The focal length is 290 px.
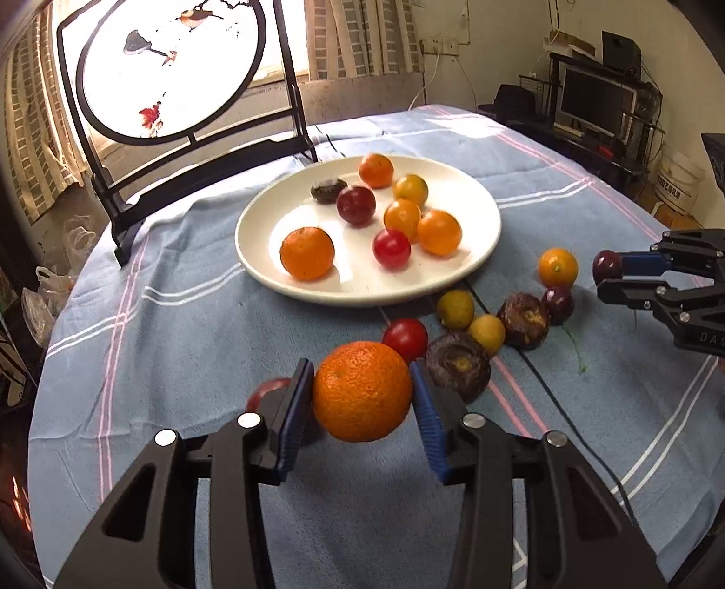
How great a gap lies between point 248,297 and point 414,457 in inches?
7.13

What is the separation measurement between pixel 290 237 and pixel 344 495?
185 millimetres

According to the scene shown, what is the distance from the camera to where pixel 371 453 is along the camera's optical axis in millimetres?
143

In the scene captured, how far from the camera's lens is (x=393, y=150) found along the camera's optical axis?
0.446 m

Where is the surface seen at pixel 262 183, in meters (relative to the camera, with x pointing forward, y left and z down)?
(0.414, 0.160, -0.177)

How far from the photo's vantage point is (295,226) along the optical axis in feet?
0.962

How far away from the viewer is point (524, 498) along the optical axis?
10.8 cm

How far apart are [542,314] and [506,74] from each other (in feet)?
4.956

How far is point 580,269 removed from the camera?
0.725 ft

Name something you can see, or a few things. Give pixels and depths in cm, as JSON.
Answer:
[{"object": "striped blue cloth", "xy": [179, 344], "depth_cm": 20.7}, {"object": "big orange", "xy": [362, 391], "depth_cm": 10.0}, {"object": "red tomato", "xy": [405, 338], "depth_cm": 16.9}]

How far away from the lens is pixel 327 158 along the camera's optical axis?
45.4cm

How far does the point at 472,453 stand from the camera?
0.066 metres

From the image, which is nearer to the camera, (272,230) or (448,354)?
(448,354)

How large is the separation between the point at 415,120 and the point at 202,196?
497 millimetres

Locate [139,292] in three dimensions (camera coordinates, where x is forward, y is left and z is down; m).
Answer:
(0.259, 0.259, -0.003)

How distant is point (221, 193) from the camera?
1.335 feet

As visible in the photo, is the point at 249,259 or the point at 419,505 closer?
the point at 419,505
